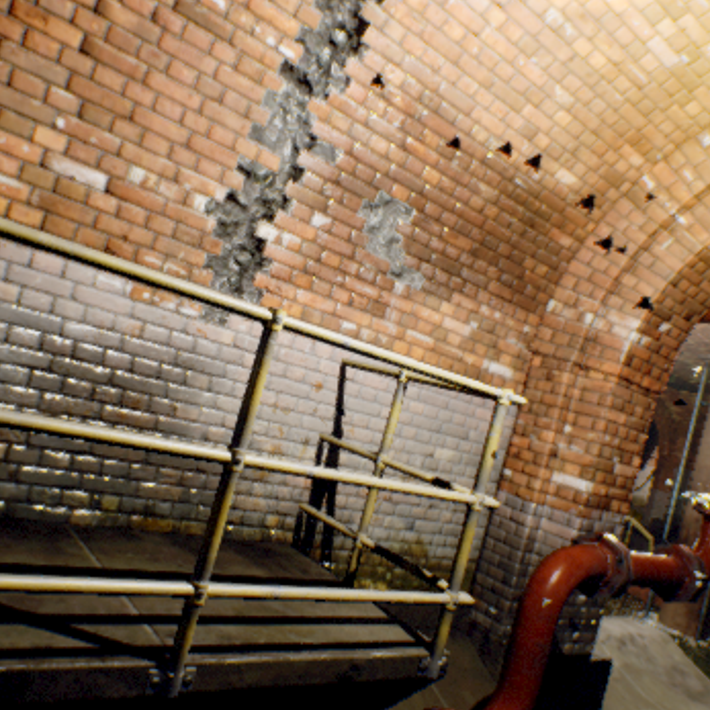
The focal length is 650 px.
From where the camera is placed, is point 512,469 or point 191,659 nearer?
point 191,659

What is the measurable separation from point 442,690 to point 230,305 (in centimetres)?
347

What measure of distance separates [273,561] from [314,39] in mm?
2864

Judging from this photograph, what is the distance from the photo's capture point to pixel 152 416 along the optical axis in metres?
3.50

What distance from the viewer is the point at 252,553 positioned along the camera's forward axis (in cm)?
375

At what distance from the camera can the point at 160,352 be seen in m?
3.47

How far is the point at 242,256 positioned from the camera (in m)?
3.67

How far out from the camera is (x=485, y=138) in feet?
14.0

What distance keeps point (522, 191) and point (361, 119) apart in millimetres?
1450

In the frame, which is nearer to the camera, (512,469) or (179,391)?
(179,391)

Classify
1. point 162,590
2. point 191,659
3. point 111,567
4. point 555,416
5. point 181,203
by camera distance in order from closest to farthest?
1. point 162,590
2. point 191,659
3. point 111,567
4. point 181,203
5. point 555,416

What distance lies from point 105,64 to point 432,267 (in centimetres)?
242

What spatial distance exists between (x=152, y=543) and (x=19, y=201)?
5.99ft

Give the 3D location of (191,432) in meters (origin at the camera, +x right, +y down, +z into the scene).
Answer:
(-0.93, 0.44, 3.66)

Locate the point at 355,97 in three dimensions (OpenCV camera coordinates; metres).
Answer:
(-0.01, -1.47, 3.72)

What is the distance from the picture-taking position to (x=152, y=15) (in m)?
3.02

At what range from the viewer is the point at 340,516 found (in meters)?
4.43

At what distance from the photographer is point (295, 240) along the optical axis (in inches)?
152

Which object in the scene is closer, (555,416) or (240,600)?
(240,600)

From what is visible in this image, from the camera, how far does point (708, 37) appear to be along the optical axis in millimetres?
4041

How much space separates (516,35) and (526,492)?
10.5 feet

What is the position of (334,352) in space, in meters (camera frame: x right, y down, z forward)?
(-0.14, -0.01, 4.19)

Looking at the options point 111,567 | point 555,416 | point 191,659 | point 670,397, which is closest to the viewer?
point 191,659
